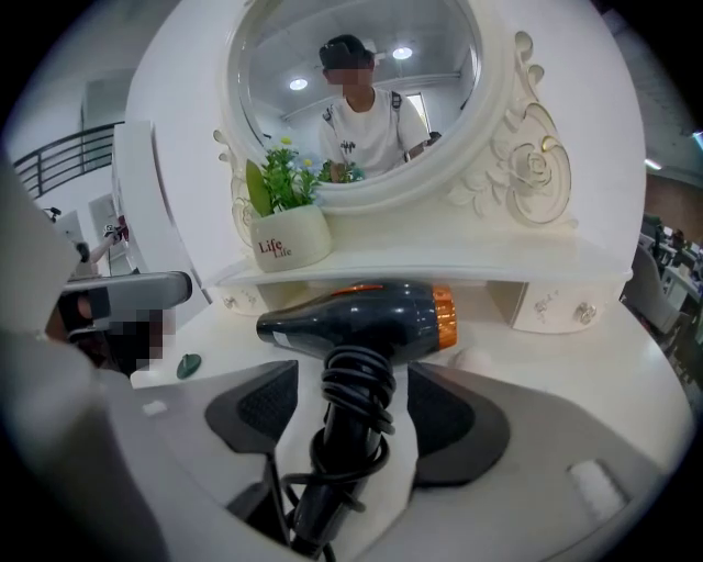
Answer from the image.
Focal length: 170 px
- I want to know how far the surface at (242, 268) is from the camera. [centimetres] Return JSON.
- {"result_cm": 30.0}
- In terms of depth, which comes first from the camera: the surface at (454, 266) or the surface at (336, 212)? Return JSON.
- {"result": "surface at (454, 266)"}
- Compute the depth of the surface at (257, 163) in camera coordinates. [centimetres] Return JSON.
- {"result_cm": 24.7}
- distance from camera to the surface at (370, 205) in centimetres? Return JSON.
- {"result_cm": 24.2}
